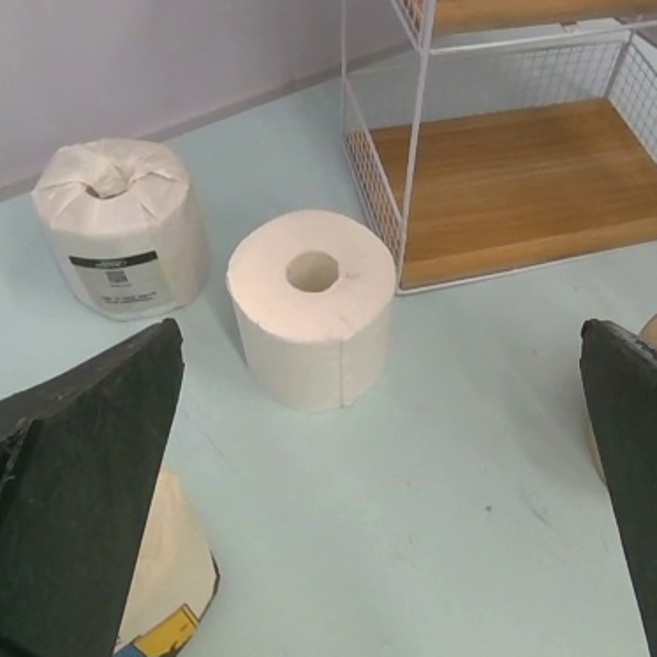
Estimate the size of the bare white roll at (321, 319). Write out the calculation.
Physical span ≈ 14.4 cm
Endpoints: (294, 212), (343, 405)
Apparent span = √((343 - 294)² + (405 - 212)²) = 199 px
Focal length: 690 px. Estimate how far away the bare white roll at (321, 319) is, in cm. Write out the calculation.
Depth = focal length · physical span / apparent span = 690 · 14.4 / 199 = 49.9 cm
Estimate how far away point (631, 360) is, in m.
0.120
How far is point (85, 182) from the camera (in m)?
0.486
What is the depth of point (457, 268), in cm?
58.8
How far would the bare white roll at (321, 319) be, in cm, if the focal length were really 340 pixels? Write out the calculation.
Depth = focal length · physical span / apparent span = 340 · 14.4 / 199 = 24.6 cm
